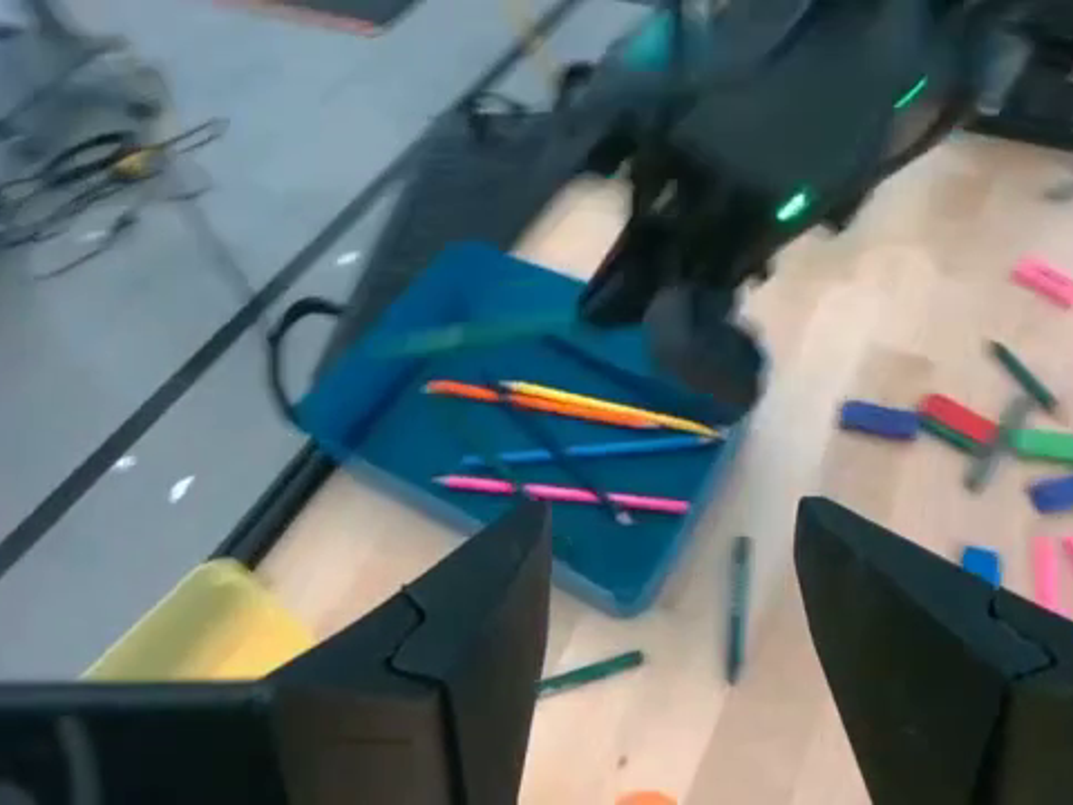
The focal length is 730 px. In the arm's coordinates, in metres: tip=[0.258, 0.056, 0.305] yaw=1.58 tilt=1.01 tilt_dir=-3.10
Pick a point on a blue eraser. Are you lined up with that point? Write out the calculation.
Blue eraser: pixel (890, 423)
Where the gripper would land if it went straight down: below the image
Error right in the image ≈ 0.161 m
Error up in the image ≈ 0.238 m
Image right, in the arm's axes = (cos(yaw), sin(yaw)) = (cos(1.58), sin(1.58)) = (-0.009, 1.000)
Image up, in the arm's axes = (-sin(yaw), cos(yaw)) = (-1.000, -0.009)
Move = error right × image right + error up × image up = 0.161 × (-0.009, 1.000) + 0.238 × (-1.000, -0.009) = (-0.239, 0.159) m
Target = tip + move = (0.258, 0.056) + (-0.239, 0.159) = (0.019, 0.215) m
Length of the move = √((-0.239)² + 0.159²) = 0.287 m
Lined up (within 0.02 m)? 0.287 ≥ 0.02, so no
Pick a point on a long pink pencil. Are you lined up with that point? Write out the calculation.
Long pink pencil: pixel (459, 481)
Where the gripper would land if it went straight down: below the image
Error right in the image ≈ -0.128 m
Error up in the image ≈ 0.204 m
Image right, in the arm's axes = (cos(yaw), sin(yaw)) = (cos(1.58), sin(1.58)) = (-0.009, 1.000)
Image up, in the arm's axes = (-sin(yaw), cos(yaw)) = (-1.000, -0.009)
Move = error right × image right + error up × image up = -0.128 × (-0.009, 1.000) + 0.204 × (-1.000, -0.009) = (-0.203, -0.130) m
Target = tip + move = (0.258, 0.056) + (-0.203, -0.130) = (0.055, -0.074) m
Length of the move = √((-0.203)² + (-0.130)²) = 0.241 m
Lined up (within 0.02 m)? 0.241 ≥ 0.02, so no
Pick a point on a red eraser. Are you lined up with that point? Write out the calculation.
Red eraser: pixel (942, 410)
Where the gripper would land if it went straight down: below the image
Error right in the image ≈ 0.197 m
Error up in the image ≈ 0.247 m
Image right, in the arm's axes = (cos(yaw), sin(yaw)) = (cos(1.58), sin(1.58)) = (-0.009, 1.000)
Image up, in the arm's axes = (-sin(yaw), cos(yaw)) = (-1.000, -0.009)
Move = error right × image right + error up × image up = 0.197 × (-0.009, 1.000) + 0.247 × (-1.000, -0.009) = (-0.249, 0.195) m
Target = tip + move = (0.258, 0.056) + (-0.249, 0.195) = (0.009, 0.251) m
Length of the move = √((-0.249)² + 0.195²) = 0.316 m
Lined up (within 0.02 m)? 0.316 ≥ 0.02, so no
